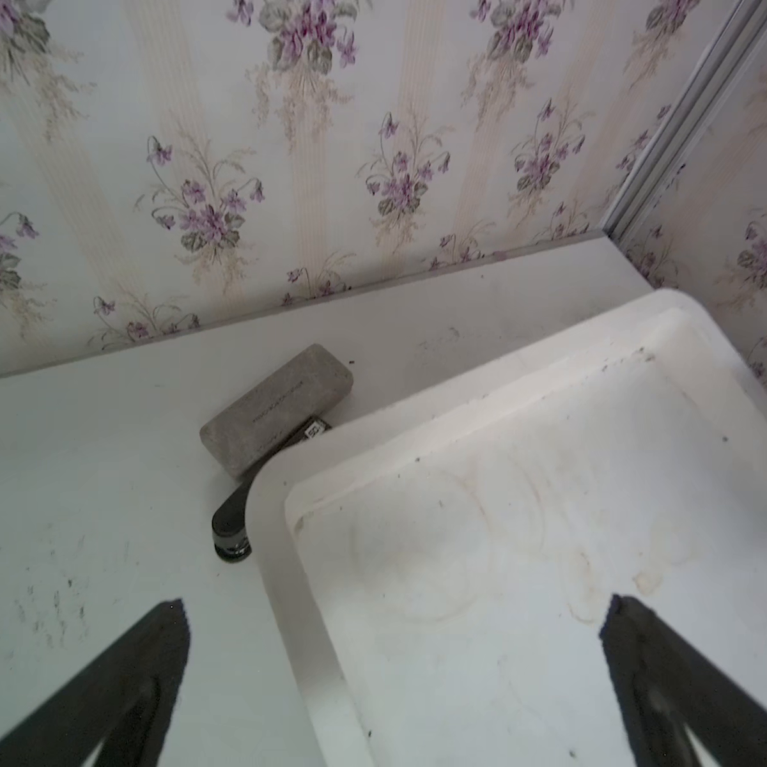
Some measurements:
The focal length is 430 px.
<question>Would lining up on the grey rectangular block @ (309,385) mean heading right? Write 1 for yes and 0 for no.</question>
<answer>0</answer>
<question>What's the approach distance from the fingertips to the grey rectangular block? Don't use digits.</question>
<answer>thirty-six centimetres</answer>
